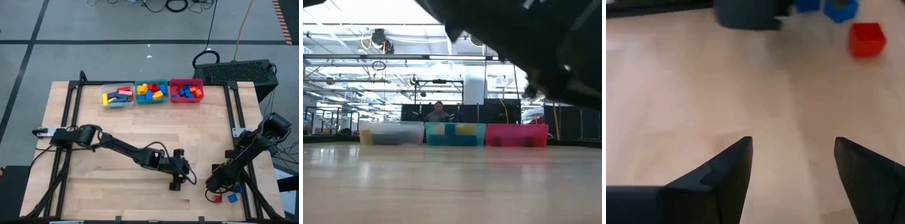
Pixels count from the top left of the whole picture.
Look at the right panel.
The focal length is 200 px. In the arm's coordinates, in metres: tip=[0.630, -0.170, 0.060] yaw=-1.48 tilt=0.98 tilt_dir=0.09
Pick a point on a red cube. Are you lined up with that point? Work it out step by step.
Red cube: pixel (866, 38)
Going straight down, the gripper lands at: (788, 179)
Offset right in the picture ~ 0.086 m
Offset up in the picture ~ 0.142 m
Picture right, in the arm's axes = (cos(yaw), sin(yaw)) = (cos(-1.48), sin(-1.48)) = (0.091, -0.996)
Picture up, in the arm's axes = (-sin(yaw), cos(yaw)) = (0.996, 0.091)
Move = offset right * picture right + offset up * picture up = 0.086 * (0.091, -0.996) + 0.142 * (0.996, 0.091) = (0.149, -0.073) m
New position = tip + move = (0.630, -0.170) + (0.149, -0.073) = (0.779, -0.243) m
Length of the move = sqrt(0.149**2 + (-0.073)**2) = 0.166 m
Lined up (within 0.02 m)? 0.166 >= 0.02, so no
